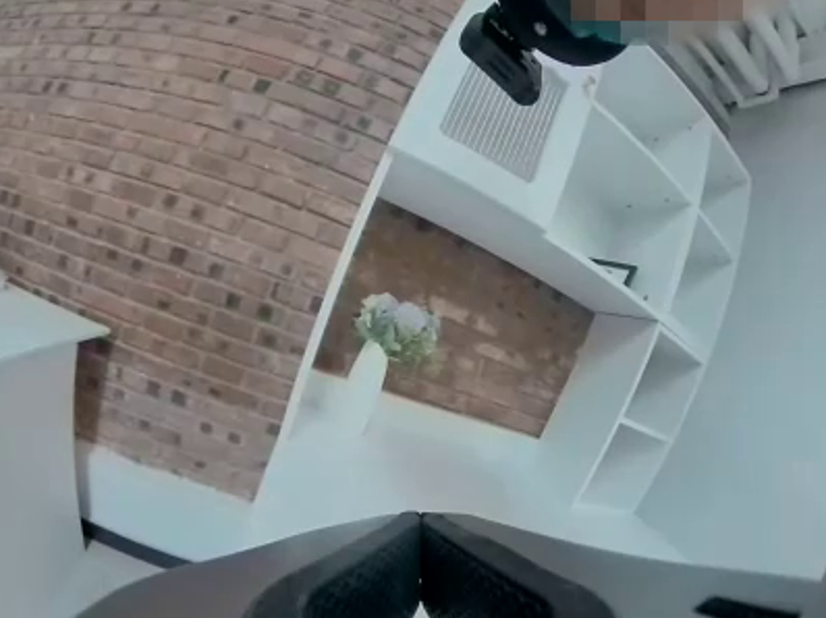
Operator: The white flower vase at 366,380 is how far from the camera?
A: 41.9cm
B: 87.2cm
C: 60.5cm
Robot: C
